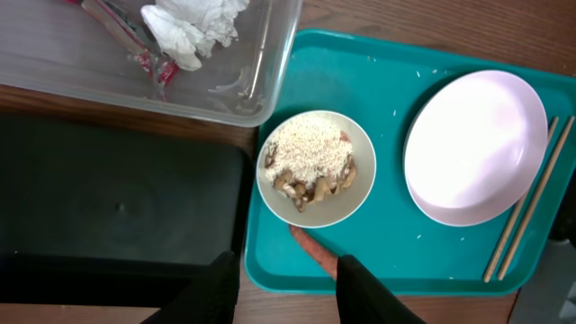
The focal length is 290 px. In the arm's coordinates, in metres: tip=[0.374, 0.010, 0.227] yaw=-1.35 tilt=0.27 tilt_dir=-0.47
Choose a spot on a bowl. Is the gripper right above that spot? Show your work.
Bowl: pixel (477, 142)
Spot straight below the gripper: (252, 141)
Offset right in the image: about 0.274 m
Offset up in the image: about -0.006 m
Image right, in the arm's axes = (cos(yaw), sin(yaw)) = (cos(-1.35), sin(-1.35)) = (0.219, -0.976)
Image up, in the arm's axes = (-sin(yaw), cos(yaw)) = (0.976, 0.219)
Move = offset right * image right + offset up * image up = 0.274 * (0.219, -0.976) + (-0.006) * (0.976, 0.219) = (0.054, -0.269) m
Target = tip + move = (0.374, 0.010) + (0.054, -0.269) = (0.428, -0.259) m
Distance to move = sqrt(0.054^2 + (-0.269)^2) = 0.274 m
Lined up (within 0.02 m)? 0.274 >= 0.02, so no
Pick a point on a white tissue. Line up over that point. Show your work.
White tissue: pixel (191, 23)
Spot straight below the gripper: (252, 141)
Offset right in the image: about -0.049 m
Offset up in the image: about 0.108 m
Image right, in the arm's axes = (cos(yaw), sin(yaw)) = (cos(-1.35), sin(-1.35)) = (0.219, -0.976)
Image up, in the arm's axes = (-sin(yaw), cos(yaw)) = (0.976, 0.219)
Move = offset right * image right + offset up * image up = -0.049 * (0.219, -0.976) + 0.108 * (0.976, 0.219) = (0.095, 0.071) m
Target = tip + move = (0.374, 0.010) + (0.095, 0.071) = (0.469, 0.081) m
Distance to move = sqrt(0.095^2 + 0.071^2) = 0.119 m
Lined up before moving (within 0.02 m)? 0.119 >= 0.02, so no
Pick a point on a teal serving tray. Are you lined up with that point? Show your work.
Teal serving tray: pixel (371, 79)
Spot straight below the gripper: (252, 141)
Offset right in the image: about 0.131 m
Offset up in the image: about 0.066 m
Image right, in the arm's axes = (cos(yaw), sin(yaw)) = (cos(-1.35), sin(-1.35)) = (0.219, -0.976)
Image up, in the arm's axes = (-sin(yaw), cos(yaw)) = (0.976, 0.219)
Move = offset right * image right + offset up * image up = 0.131 * (0.219, -0.976) + 0.066 * (0.976, 0.219) = (0.093, -0.113) m
Target = tip + move = (0.374, 0.010) + (0.093, -0.113) = (0.467, -0.103) m
Distance to move = sqrt(0.093^2 + (-0.113)^2) = 0.146 m
Lined up (within 0.02 m)? 0.146 >= 0.02, so no
